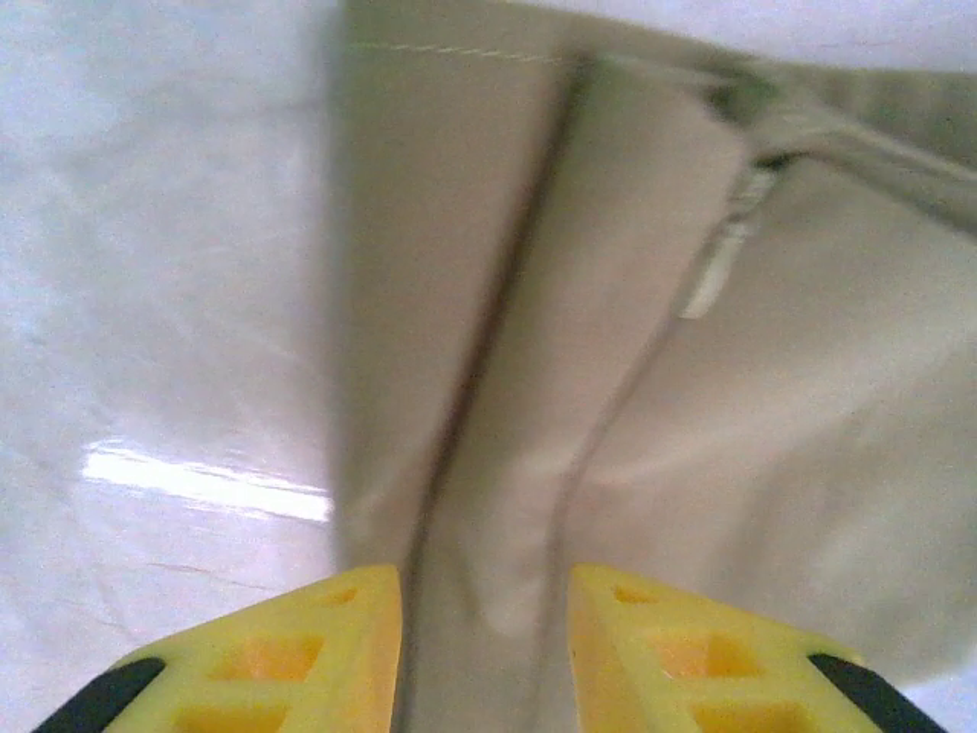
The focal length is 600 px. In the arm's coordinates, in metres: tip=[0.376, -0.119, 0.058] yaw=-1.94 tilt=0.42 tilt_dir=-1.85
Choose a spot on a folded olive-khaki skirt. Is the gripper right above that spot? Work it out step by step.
Folded olive-khaki skirt: at (687, 397)
Spot straight below the gripper: (408, 469)
Offset right in the image ≈ 0.058 m
Offset up in the image ≈ 0.012 m
Image right, in the arm's axes = (cos(yaw), sin(yaw)) = (cos(-1.94), sin(-1.94)) = (-0.361, -0.933)
Image up, in the arm's axes = (-sin(yaw), cos(yaw)) = (0.933, -0.361)
Move = offset right × image right + offset up × image up = 0.058 × (-0.361, -0.933) + 0.012 × (0.933, -0.361) = (-0.010, -0.058) m
Goal = tip + move = (0.376, -0.119) + (-0.010, -0.058) = (0.366, -0.177) m
Distance to move = √((-0.010)² + (-0.058)²) = 0.059 m
Lined up (within 0.02 m)? 0.059 ≥ 0.02, so no
